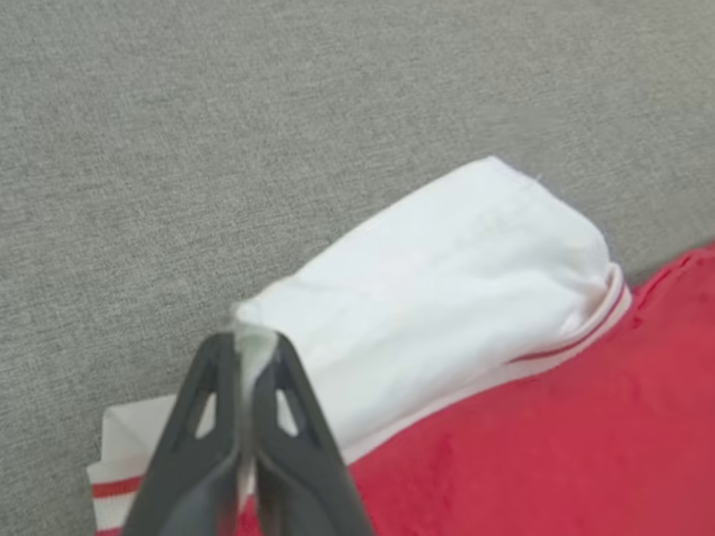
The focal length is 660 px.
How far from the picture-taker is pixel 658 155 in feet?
1.034

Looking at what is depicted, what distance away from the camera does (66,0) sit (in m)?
0.235

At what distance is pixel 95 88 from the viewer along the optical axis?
21.8cm

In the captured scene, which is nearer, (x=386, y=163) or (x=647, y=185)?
(x=386, y=163)

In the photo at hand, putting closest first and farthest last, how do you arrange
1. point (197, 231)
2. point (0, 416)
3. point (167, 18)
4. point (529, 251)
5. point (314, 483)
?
point (314, 483) < point (0, 416) < point (529, 251) < point (197, 231) < point (167, 18)

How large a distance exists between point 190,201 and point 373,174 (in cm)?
7.0

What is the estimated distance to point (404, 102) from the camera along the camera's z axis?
270mm

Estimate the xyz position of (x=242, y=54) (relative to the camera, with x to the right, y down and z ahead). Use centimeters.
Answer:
(-4.4, -8.2, 25.2)

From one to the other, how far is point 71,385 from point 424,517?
0.108 meters

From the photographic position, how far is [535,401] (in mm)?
227

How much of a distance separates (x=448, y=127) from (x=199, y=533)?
0.228 meters

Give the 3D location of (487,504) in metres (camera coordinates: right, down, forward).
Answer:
(0.038, 0.071, 0.204)

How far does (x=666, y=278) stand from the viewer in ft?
0.893

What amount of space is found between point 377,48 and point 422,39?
25 mm

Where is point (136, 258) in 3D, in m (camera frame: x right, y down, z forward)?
(-0.067, -0.003, 0.192)

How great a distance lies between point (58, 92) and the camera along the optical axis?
0.211 metres

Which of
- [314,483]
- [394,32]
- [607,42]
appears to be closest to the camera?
[314,483]

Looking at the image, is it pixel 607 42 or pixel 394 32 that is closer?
pixel 394 32

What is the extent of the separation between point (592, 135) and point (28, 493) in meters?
0.262

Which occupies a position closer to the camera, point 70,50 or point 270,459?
point 270,459

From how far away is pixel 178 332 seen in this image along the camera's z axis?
18.7 cm

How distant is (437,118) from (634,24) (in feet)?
0.504

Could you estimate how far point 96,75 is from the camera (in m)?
0.221
